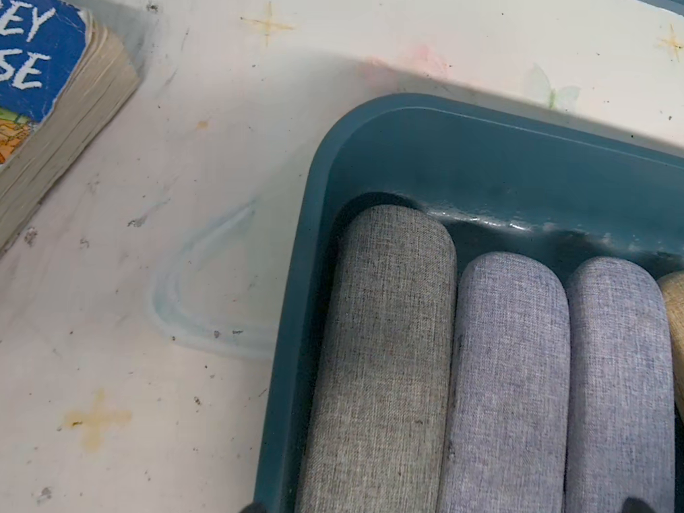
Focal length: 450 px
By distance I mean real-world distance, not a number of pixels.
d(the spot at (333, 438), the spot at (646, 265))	22.2 centimeters.
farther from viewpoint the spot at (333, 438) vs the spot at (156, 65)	The spot at (156, 65).
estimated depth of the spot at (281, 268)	24.9 centimeters.
